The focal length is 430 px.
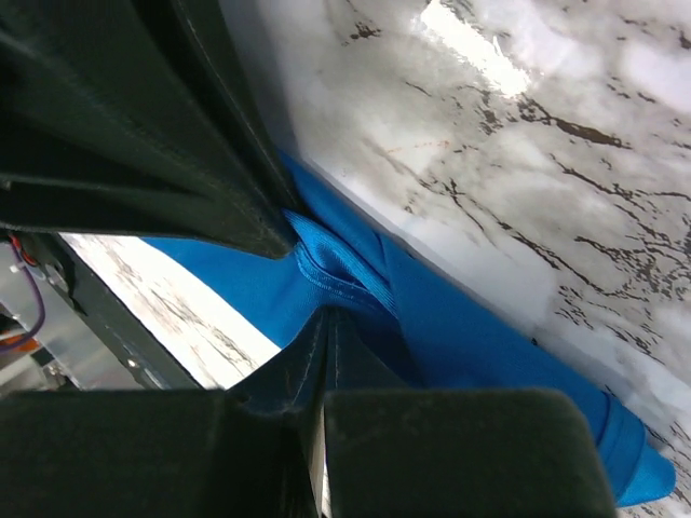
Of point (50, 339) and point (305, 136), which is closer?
point (305, 136)

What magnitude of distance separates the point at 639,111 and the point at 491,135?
1.05 inches

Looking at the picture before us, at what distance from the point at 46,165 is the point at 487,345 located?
0.11m

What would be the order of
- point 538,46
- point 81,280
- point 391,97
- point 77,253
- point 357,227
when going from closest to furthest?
point 538,46 → point 391,97 → point 357,227 → point 77,253 → point 81,280

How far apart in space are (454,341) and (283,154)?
0.242ft

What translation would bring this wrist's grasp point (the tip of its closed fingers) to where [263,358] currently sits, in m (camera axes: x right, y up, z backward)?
(-0.038, -0.032, -0.074)

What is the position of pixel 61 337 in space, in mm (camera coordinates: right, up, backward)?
(-401, -106, -584)

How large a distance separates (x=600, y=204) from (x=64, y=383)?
3.231 feet

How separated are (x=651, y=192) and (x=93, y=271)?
0.37 metres

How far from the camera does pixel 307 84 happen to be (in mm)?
112

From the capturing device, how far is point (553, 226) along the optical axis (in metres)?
0.09

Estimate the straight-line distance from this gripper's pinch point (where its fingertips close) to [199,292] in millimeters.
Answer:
107

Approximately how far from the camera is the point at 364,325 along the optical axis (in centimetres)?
13.5

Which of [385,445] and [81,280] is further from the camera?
[81,280]

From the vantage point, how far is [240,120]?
0.10m

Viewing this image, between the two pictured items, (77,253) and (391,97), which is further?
(77,253)

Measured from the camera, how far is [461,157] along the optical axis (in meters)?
0.10

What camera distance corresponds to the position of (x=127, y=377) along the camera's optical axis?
45.2 cm

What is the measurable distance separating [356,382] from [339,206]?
0.06 metres

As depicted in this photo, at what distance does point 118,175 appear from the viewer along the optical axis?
0.10 m

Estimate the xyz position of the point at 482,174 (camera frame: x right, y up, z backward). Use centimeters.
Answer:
(3.0, 2.0, -9.6)

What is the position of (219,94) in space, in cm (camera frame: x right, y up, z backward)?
(-3.0, 3.9, -9.8)

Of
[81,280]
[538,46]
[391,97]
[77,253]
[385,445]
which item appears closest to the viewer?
[385,445]

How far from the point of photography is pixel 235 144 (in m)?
0.11

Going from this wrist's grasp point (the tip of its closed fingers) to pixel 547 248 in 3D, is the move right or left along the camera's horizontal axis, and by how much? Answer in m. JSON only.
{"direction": "right", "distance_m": 0.052}

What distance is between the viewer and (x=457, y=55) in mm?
86

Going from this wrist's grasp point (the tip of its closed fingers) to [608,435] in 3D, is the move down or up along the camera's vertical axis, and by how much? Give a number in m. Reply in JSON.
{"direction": "down", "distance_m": 0.021}
